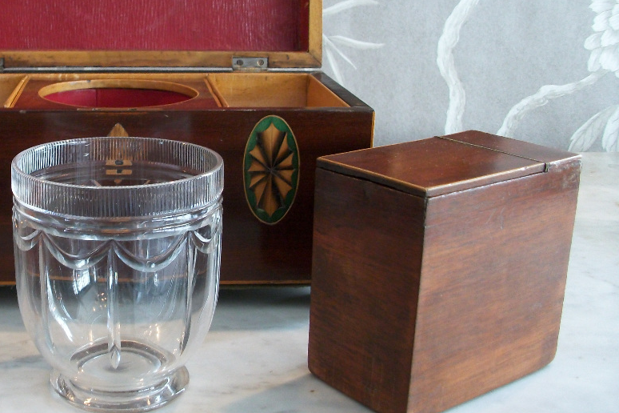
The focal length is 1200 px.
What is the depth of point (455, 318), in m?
0.600
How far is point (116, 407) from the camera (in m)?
0.604
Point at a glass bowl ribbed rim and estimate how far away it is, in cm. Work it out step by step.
Location: (117, 194)
Edge pixels: (11, 178), (221, 178)
Size in the image = 221 − 11 = 210 px
Physical size ≈ 10.5 cm
Distance from the camera = focal length × physical size / size in the image = 1200 × 10.5 / 210 = 60.0 cm
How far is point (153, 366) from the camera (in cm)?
62.6
